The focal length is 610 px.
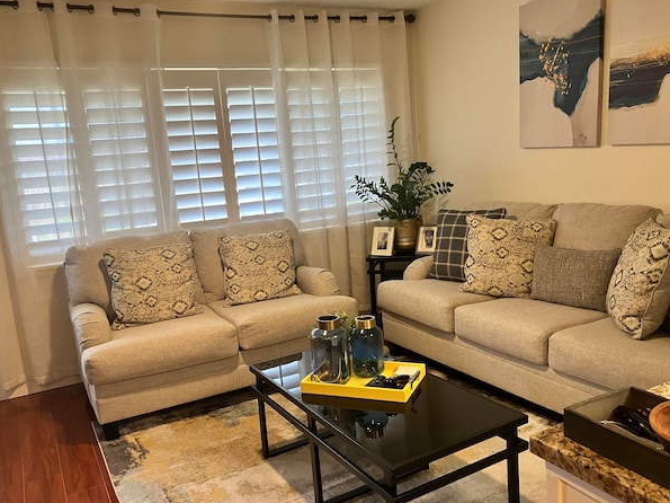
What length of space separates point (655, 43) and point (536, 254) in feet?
3.95

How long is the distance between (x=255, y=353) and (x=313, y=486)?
1060 mm

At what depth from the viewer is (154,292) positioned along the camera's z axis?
352 centimetres

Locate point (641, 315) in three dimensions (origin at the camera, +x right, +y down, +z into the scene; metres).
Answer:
(1.29, 0.27, 2.57)

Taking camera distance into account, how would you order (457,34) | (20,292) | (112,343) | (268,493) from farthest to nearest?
(457,34) > (20,292) > (112,343) > (268,493)

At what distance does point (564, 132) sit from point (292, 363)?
2.16 m

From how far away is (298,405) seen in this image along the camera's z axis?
2340 millimetres

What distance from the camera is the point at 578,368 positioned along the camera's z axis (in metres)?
2.62

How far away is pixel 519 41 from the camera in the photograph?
3876mm

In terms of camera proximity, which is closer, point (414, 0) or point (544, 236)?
point (544, 236)

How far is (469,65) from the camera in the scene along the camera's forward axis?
4.36 meters

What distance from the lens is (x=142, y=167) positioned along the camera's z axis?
3.95 metres

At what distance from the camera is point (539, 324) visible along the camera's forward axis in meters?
2.88

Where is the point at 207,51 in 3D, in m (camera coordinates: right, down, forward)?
(-0.86, -1.35, 4.15)

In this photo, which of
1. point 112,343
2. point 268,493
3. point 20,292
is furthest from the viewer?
point 20,292

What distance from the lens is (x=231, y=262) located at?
12.4 feet

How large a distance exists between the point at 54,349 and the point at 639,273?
3.35 m

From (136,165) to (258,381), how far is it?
1.84 metres

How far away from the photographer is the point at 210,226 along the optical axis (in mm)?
4255

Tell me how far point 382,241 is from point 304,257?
63 centimetres

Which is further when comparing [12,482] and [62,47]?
[62,47]

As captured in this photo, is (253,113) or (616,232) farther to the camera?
(253,113)

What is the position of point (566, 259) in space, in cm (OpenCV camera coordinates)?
(119, 4, 312)
